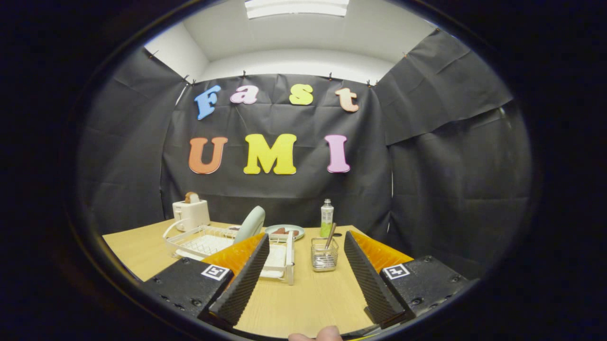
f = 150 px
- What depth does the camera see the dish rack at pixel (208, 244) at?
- The dish rack at pixel (208, 244) sits about 44.0 centimetres away.
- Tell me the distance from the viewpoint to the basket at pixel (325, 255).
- Around 37.0 centimetres.
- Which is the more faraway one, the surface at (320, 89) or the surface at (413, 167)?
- The farther one is the surface at (320, 89).
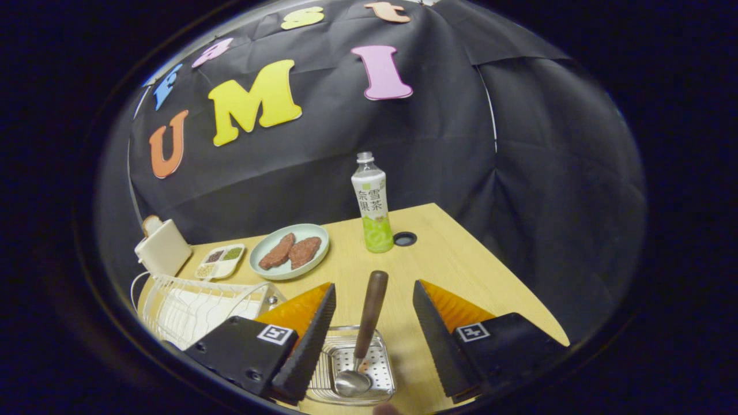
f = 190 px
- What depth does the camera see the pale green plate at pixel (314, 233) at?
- The pale green plate at pixel (314, 233) sits about 47.0 centimetres away.
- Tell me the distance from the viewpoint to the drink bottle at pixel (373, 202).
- Around 31.5 centimetres.
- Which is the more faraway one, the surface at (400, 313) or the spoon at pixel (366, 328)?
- The farther one is the surface at (400, 313).
